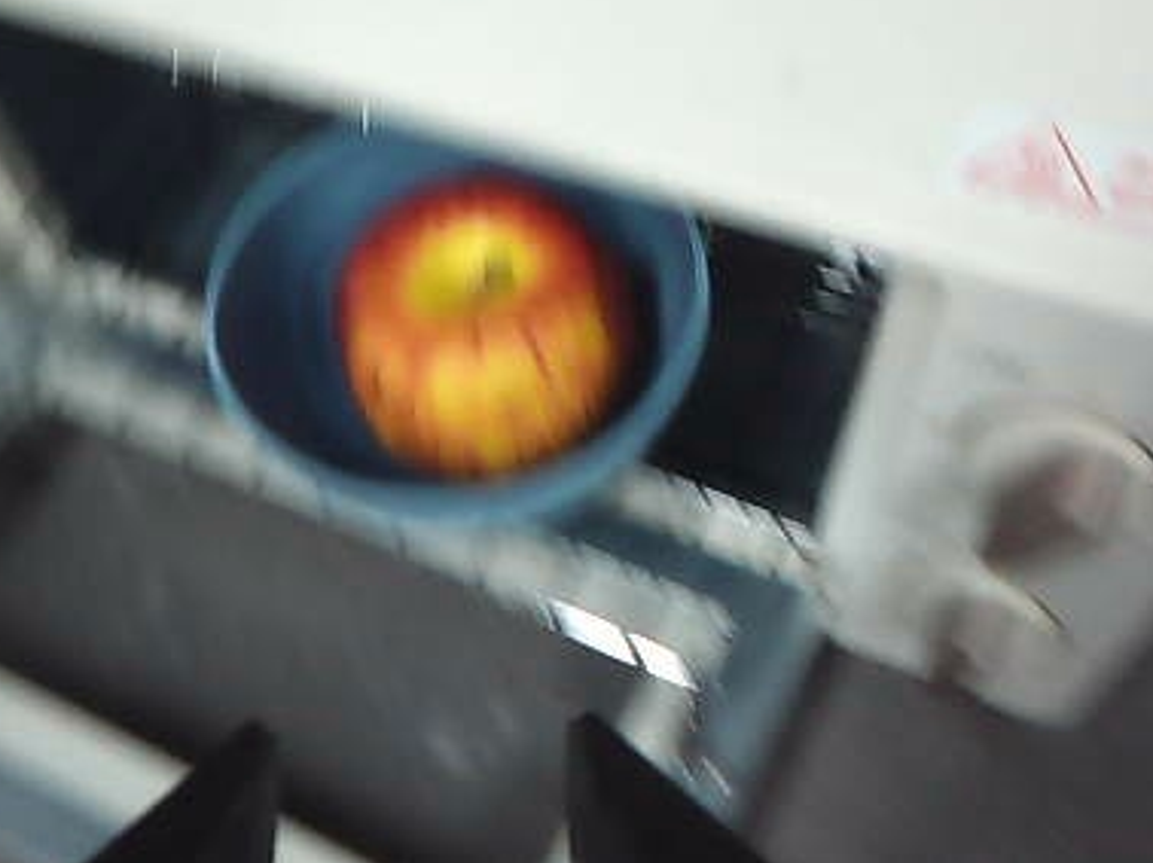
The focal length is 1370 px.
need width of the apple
2.6in
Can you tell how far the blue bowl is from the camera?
13.5in
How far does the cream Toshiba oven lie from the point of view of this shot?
9.8in
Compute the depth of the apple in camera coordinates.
12.3in
